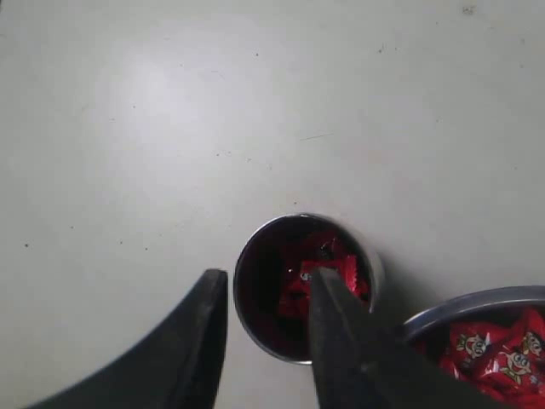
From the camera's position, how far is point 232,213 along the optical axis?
286 millimetres

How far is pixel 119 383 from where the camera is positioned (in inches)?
2.55

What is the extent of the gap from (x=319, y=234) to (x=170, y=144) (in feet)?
0.45

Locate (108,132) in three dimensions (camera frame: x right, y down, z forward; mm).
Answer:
(-126, -41, 327)

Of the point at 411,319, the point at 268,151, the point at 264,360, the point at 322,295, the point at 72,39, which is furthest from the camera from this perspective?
the point at 72,39

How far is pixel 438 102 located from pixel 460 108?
0.51 inches

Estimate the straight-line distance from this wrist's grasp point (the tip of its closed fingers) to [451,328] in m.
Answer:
0.14

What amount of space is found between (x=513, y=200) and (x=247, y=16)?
0.22m

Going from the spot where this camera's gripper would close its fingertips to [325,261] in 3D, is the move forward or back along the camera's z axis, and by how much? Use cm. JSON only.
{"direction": "forward", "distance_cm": 11.0}

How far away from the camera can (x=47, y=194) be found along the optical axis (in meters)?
0.33

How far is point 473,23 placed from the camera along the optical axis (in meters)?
0.27

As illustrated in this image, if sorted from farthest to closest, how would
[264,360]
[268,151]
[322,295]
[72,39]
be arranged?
[72,39] → [268,151] → [264,360] → [322,295]

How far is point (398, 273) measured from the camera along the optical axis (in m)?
0.25

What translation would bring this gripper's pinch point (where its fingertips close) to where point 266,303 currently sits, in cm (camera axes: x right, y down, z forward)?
(-0.2, 3.0, 10.1)

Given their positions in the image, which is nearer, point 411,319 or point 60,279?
point 411,319

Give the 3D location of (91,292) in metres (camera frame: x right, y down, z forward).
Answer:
(-0.129, 0.076, 0.303)

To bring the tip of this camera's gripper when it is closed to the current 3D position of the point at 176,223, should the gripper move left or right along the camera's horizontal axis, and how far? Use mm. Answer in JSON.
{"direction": "left", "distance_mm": 66}

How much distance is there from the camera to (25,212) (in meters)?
0.33

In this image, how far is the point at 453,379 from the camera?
6.7cm

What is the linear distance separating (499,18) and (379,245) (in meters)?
0.16

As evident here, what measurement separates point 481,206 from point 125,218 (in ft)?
0.78

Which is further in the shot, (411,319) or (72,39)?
(72,39)

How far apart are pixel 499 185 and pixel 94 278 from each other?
0.902ft

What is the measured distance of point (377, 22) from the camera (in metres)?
0.29

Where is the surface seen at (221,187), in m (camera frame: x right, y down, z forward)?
(-0.034, 0.001, 0.292)

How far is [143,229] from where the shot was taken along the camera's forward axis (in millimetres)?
302

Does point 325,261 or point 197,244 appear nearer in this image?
point 325,261
